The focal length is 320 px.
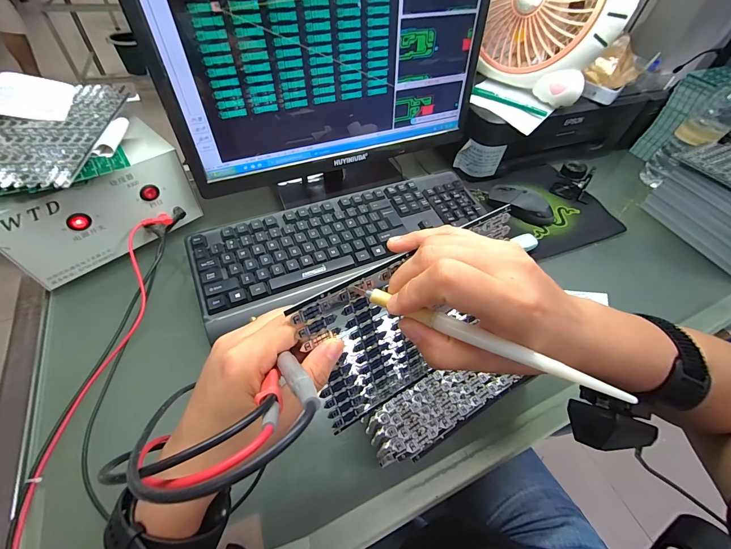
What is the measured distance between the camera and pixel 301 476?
30.4 centimetres

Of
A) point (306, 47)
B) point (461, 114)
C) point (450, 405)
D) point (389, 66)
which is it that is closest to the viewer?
point (450, 405)

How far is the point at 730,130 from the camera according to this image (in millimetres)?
530

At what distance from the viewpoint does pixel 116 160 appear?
13.48 inches

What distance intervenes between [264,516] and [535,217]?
55.1 cm

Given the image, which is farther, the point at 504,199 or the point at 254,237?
the point at 504,199

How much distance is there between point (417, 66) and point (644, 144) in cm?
57.2

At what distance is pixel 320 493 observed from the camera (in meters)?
0.301

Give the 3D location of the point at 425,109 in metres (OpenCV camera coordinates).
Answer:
(0.095, -0.259, 0.502)

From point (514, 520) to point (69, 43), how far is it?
3035 mm

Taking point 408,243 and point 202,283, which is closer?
point 408,243

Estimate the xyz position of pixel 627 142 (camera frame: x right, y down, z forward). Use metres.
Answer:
(0.576, -0.290, 0.703)

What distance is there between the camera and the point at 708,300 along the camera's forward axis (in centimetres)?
48.4

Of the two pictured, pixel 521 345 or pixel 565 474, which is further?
pixel 565 474

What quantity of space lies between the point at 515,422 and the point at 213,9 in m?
0.533

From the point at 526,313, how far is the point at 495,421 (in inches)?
10.05

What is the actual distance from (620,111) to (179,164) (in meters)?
0.774

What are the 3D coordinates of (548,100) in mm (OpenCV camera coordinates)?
(306, -290, 531)

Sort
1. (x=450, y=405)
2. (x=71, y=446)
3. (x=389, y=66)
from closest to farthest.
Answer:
(x=450, y=405) → (x=71, y=446) → (x=389, y=66)

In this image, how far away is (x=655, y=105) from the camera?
631 mm

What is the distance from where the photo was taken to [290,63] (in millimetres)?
383

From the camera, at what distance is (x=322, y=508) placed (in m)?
0.297

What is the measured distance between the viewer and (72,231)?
1.215 ft
